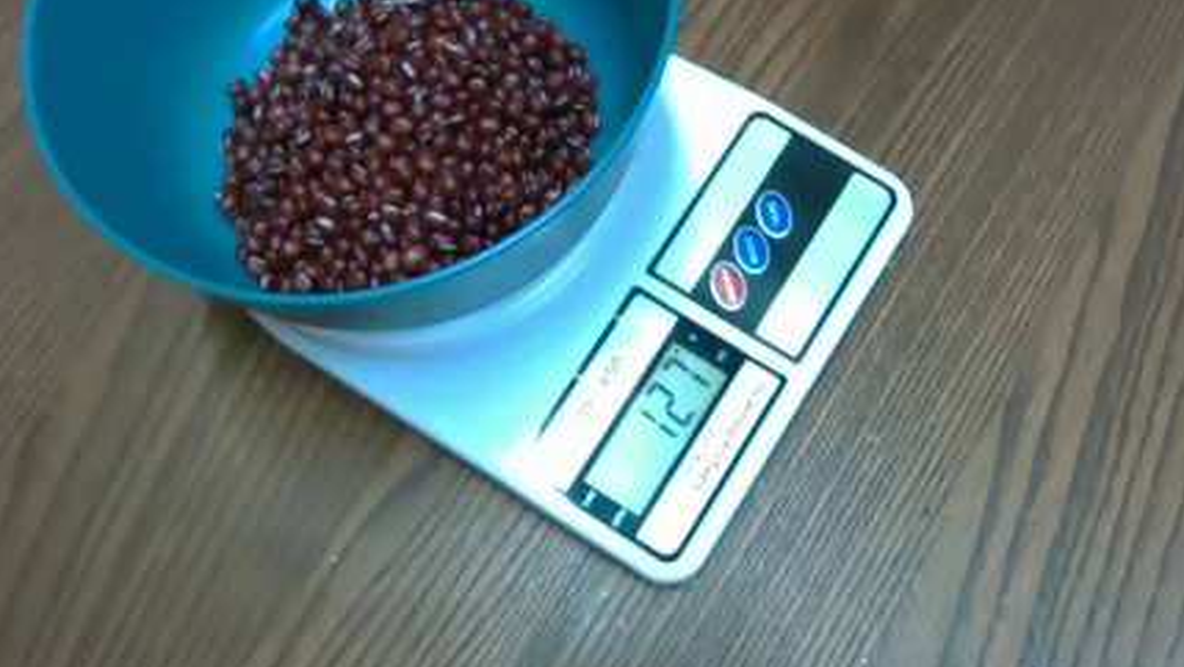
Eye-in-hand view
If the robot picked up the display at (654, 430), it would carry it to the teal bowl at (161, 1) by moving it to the left in the frame.
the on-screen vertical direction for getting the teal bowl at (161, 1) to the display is down
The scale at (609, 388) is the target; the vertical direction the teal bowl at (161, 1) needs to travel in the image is down.
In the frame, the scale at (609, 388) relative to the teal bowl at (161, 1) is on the right.
